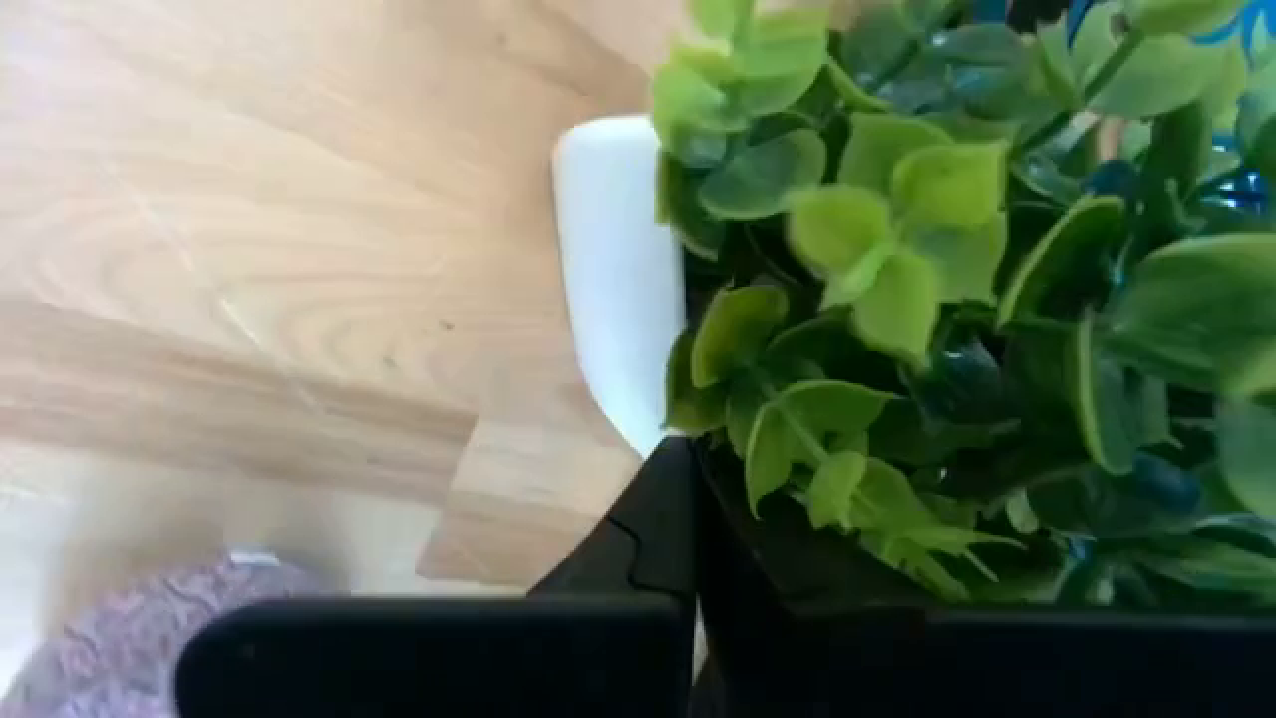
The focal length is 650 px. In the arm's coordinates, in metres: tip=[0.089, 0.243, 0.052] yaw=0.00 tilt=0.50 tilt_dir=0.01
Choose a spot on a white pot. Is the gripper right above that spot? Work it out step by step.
White pot: at (621, 280)
Going straight down, the gripper lands at: (548, 344)
Gap right in the image: about 0.015 m
Gap up in the image: about 0.018 m
Image right, in the arm's axes = (cos(yaw), sin(yaw)) = (cos(0.00), sin(0.00)) = (1.000, 0.000)
Image up, in the arm's axes = (-sin(yaw), cos(yaw)) = (0.000, 1.000)
Move = gap right * image right + gap up * image up = 0.015 * (1.000, 0.000) + 0.018 * (0.000, 1.000) = (0.015, 0.018) m
New position = tip + move = (0.089, 0.243) + (0.015, 0.018) = (0.104, 0.261) m
Distance to move = sqrt(0.015^2 + 0.018^2) = 0.023 m
Lined up (within 0.02 m)? 0.023 >= 0.02, so no
